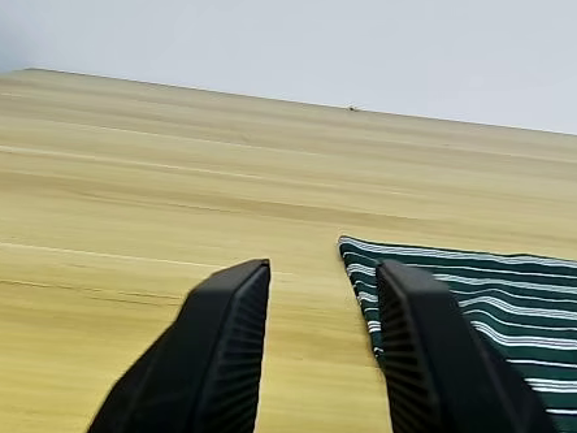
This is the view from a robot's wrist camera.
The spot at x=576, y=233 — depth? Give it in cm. 39.2 cm
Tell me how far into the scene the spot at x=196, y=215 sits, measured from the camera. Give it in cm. 34.6 cm
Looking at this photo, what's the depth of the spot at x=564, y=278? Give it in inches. 12.0 in
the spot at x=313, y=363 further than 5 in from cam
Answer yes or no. yes
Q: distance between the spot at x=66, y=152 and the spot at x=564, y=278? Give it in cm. 48.8 cm
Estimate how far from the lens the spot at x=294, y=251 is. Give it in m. 0.312 m
